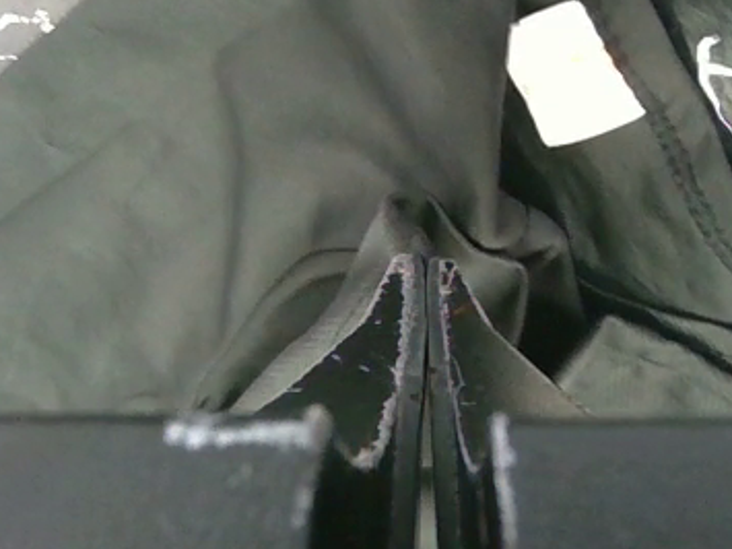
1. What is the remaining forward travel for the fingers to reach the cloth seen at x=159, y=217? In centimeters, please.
Around 7.1cm.
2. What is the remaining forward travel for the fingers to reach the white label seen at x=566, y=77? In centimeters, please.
Around 5.5cm.
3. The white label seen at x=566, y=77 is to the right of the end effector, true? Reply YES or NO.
YES.
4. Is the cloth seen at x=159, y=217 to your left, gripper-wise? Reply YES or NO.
YES.
